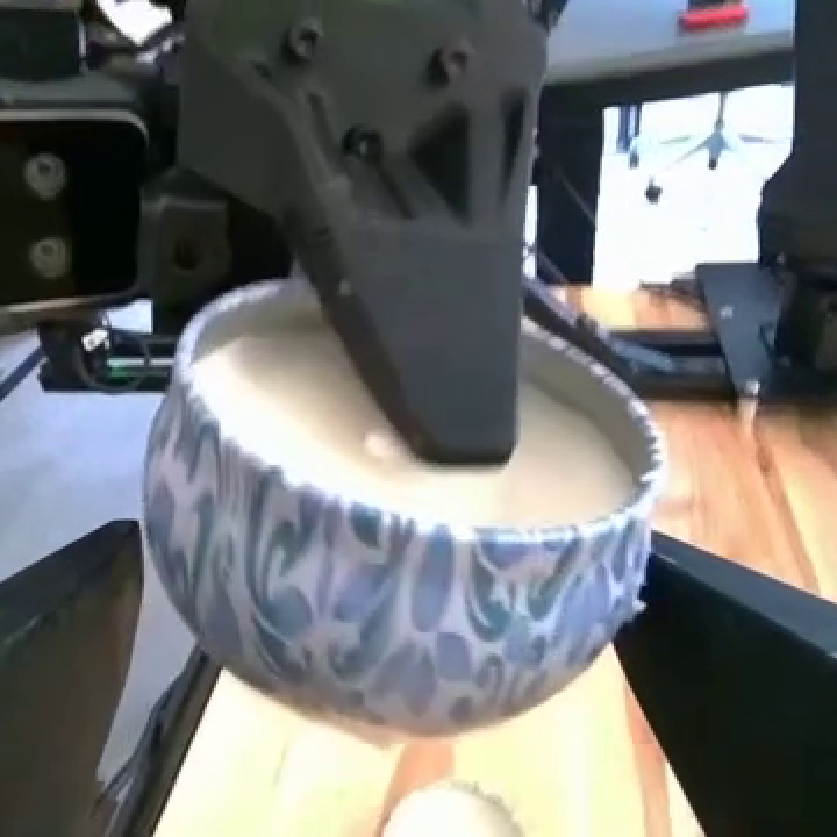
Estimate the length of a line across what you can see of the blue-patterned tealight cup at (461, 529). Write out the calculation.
True span ≈ 6.2 cm
Opposite edges: (145, 472), (645, 563)
Apparent span = √((645 - 145)² + (563 - 472)²) = 508 px
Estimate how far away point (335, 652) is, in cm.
8.0
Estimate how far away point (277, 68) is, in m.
0.11
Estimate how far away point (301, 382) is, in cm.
10.9
